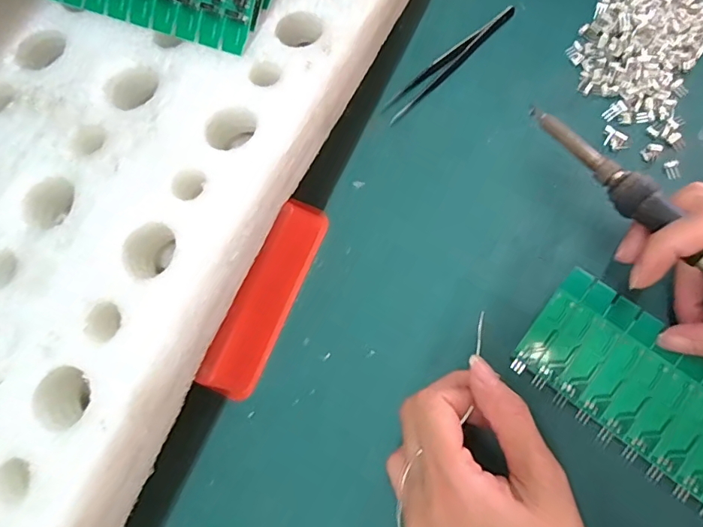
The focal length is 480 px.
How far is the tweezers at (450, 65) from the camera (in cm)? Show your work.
Edges: (391, 120), (515, 9)
Physical size across the view ≈ 11.6 cm
Size in the image = √((515 − 391)² + (120 − 9)²) = 166 px
Depth = focal length × physical size ÷ size in the image = 480 × 11.6 ÷ 166 = 33.5 cm
